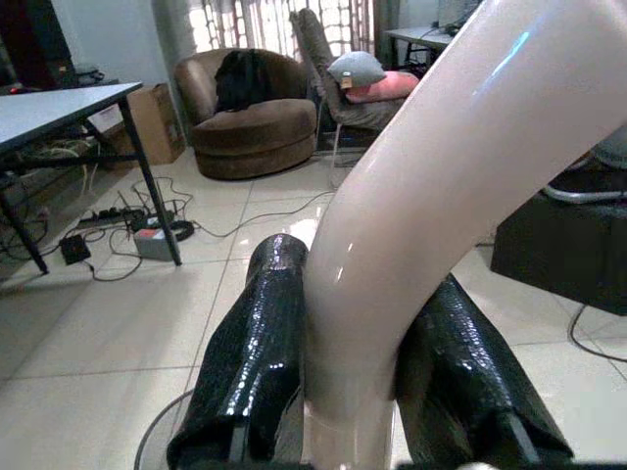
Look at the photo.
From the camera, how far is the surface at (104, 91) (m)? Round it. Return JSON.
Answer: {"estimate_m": 1.10}
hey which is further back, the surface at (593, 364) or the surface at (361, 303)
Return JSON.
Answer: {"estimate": "surface at (593, 364)"}
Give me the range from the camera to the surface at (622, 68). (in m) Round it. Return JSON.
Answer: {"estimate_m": 0.08}
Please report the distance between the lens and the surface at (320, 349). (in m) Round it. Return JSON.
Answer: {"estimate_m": 0.07}
